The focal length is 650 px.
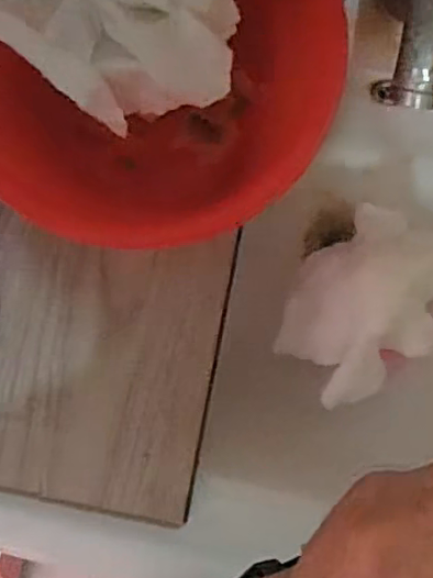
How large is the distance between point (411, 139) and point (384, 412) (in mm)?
217

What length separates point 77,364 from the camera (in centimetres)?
41.9

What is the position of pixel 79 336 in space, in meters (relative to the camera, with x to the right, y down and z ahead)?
(-0.087, 0.030, 0.420)

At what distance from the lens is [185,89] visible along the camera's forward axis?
32.6 cm

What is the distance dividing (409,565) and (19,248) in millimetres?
306

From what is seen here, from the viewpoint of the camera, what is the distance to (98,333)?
41.9cm

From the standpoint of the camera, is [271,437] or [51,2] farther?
[271,437]

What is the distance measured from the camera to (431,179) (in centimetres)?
51.5

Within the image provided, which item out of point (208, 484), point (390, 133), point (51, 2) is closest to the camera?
point (51, 2)

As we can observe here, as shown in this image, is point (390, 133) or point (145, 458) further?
point (390, 133)

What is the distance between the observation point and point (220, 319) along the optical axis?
0.419 meters

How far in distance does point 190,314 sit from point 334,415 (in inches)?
6.06

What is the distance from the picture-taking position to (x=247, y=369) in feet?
1.593

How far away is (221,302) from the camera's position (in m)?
0.418

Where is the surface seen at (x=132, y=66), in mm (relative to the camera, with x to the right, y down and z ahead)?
(-40, -107, 312)

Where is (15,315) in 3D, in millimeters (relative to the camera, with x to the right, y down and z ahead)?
(-126, 17, 420)

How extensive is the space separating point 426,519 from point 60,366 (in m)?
0.269

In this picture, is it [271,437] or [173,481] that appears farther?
[271,437]

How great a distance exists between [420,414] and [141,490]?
21.5cm

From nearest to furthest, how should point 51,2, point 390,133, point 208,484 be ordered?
point 51,2
point 208,484
point 390,133

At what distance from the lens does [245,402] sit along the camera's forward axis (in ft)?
1.595

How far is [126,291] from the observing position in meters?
0.417

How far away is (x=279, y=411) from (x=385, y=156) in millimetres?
224
